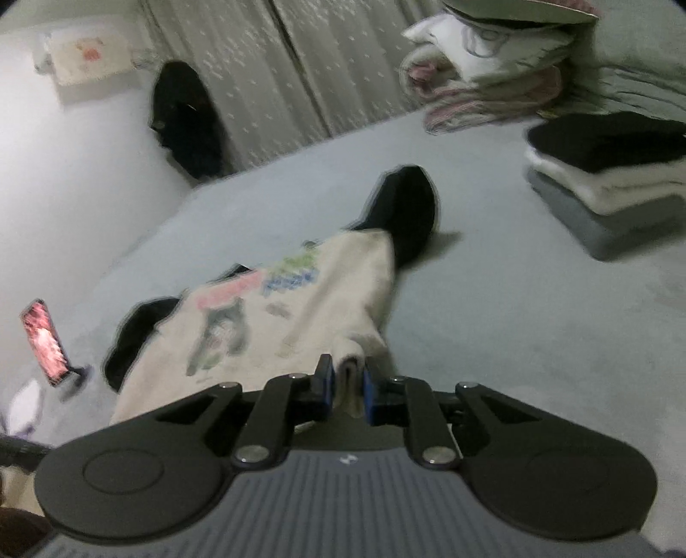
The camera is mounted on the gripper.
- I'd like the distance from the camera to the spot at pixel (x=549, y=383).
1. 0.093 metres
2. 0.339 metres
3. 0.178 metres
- 3. 0.178 metres
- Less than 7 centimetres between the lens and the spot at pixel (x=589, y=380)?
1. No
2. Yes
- 1. No
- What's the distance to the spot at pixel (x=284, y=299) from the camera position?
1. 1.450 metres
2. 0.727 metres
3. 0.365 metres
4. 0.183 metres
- 3. 0.365 metres
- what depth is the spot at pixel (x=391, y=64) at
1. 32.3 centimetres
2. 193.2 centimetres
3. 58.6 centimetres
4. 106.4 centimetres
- 2. 193.2 centimetres
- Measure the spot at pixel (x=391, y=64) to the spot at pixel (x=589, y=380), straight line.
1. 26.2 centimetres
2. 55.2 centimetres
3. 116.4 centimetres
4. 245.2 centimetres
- 4. 245.2 centimetres
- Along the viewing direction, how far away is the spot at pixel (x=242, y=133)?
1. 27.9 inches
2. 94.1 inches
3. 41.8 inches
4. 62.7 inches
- 2. 94.1 inches
